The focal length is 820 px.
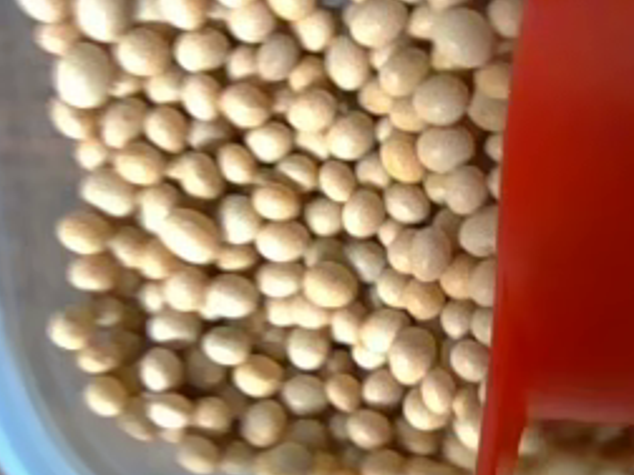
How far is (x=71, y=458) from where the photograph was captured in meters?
0.209

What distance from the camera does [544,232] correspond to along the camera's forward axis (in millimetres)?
89

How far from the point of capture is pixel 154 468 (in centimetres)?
19.9

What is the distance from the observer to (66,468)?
0.210 metres

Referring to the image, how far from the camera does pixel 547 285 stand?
8.9cm

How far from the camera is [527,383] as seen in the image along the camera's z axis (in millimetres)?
91

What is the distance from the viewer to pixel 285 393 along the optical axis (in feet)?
0.424
